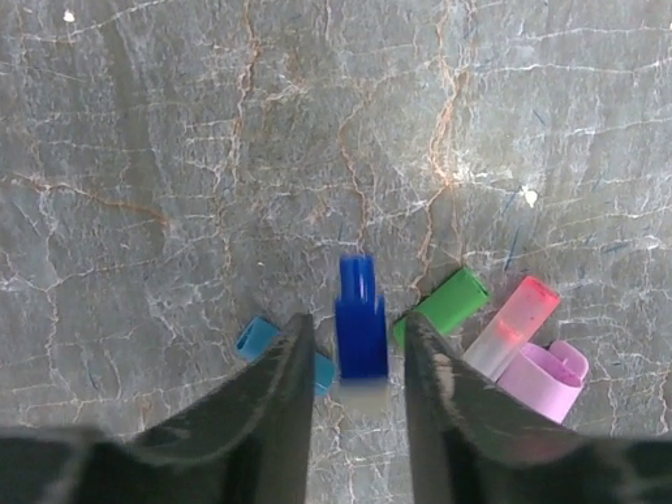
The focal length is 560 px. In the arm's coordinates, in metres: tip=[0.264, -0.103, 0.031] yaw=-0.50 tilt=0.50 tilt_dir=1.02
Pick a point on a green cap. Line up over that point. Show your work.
Green cap: at (460, 297)
Where the gripper would land: (357, 285)
Gap right in the picture ≈ 0.030 m
Gap up in the picture ≈ -0.002 m
Picture right, in the arm's axes = (cos(yaw), sin(yaw)) = (cos(-0.50), sin(-0.50)) = (0.878, -0.479)
Picture up, in the arm's axes = (-sin(yaw), cos(yaw)) = (0.479, 0.878)
Move = gap right × picture right + gap up × picture up = 0.030 × (0.878, -0.479) + (-0.002) × (0.479, 0.878) = (0.025, -0.016) m
Goal = tip + move = (0.264, -0.103) + (0.025, -0.016) = (0.289, -0.119) m
Distance to move = √(0.025² + (-0.016)²) = 0.030 m
Lined up to begin with (within 0.02 m)? 0.030 ≥ 0.02, so no
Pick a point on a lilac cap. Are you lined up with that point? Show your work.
Lilac cap: at (543, 375)
Where the gripper would land: (357, 285)
Gap right in the picture ≈ 0.055 m
Gap up in the picture ≈ -0.024 m
Picture right, in the arm's axes = (cos(yaw), sin(yaw)) = (cos(-0.50), sin(-0.50)) = (0.878, -0.479)
Picture up, in the arm's axes = (-sin(yaw), cos(yaw)) = (0.479, 0.878)
Move = gap right × picture right + gap up × picture up = 0.055 × (0.878, -0.479) + (-0.024) × (0.479, 0.878) = (0.037, -0.047) m
Goal = tip + move = (0.264, -0.103) + (0.037, -0.047) = (0.301, -0.150) m
Distance to move = √(0.037² + (-0.047)²) = 0.060 m
Lined up (within 0.02 m)? 0.060 ≥ 0.02, so no
